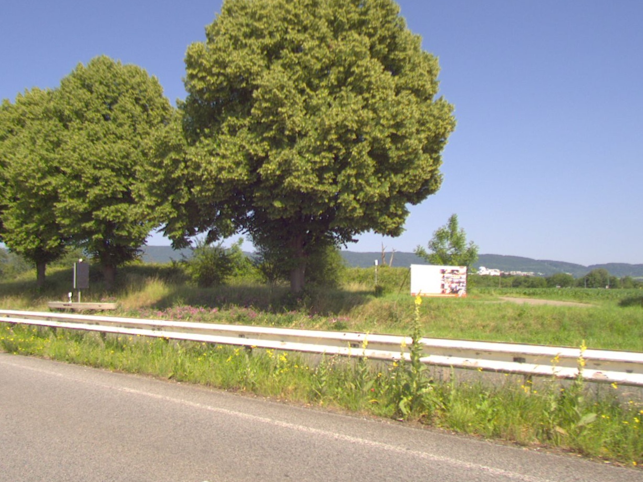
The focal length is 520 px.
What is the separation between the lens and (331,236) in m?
25.6

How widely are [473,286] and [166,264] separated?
3021 centimetres

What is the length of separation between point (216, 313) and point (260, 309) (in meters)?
3.57

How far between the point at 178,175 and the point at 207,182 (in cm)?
130

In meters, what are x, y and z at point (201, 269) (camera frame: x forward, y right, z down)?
(39.26, -9.10, 2.07)

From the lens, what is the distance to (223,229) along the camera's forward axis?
24649 mm

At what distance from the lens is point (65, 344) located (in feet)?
34.3

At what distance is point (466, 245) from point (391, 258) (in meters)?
24.0

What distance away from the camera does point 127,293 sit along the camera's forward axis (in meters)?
34.3

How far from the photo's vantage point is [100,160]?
97.5 ft

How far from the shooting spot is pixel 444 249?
135 ft

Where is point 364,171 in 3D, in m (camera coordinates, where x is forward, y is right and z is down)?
(19.70, 1.54, -2.48)

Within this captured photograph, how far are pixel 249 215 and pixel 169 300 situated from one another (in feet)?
26.3

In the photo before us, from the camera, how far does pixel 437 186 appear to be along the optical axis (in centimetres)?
2493

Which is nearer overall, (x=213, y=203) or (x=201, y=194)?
(x=201, y=194)

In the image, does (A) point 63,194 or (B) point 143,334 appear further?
(A) point 63,194

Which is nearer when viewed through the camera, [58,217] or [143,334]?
[143,334]

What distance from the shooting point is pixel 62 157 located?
96.8 ft

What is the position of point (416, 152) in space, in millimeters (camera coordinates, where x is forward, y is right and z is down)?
(20378, 3511, -3235)

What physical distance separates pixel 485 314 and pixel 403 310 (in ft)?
12.0

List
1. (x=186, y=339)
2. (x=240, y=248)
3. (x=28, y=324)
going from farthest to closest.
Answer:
1. (x=240, y=248)
2. (x=28, y=324)
3. (x=186, y=339)

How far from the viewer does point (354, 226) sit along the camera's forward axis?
20869 millimetres

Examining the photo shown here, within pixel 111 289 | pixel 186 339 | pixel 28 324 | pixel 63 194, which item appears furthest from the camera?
pixel 111 289
